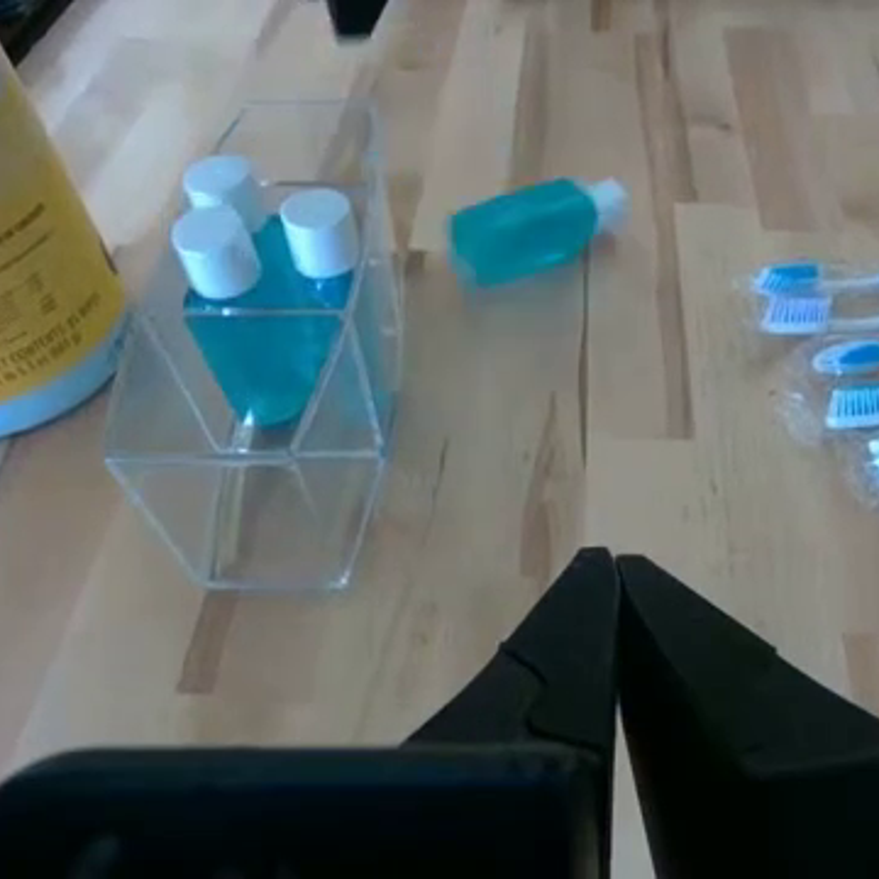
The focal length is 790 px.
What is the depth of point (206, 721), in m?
0.247
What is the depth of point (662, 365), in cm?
34.2
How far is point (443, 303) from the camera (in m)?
0.363
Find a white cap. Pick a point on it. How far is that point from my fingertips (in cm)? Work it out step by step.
Where the fingertips would meet: at (615, 586), depth ≈ 11.0 cm
White cap: at (316, 211), depth ≈ 25.2 cm
Ahead = object depth − fingertip depth = 25.2 − 11.0 = 14.2 cm
Right of the fingertips ≈ -8.2 cm
Down from the fingertips ≈ -9.5 cm
Total distance = √(ahead² + right² + down²) = √(14.2² + (-8.2)² + (-9.5)²) = 19.0 cm
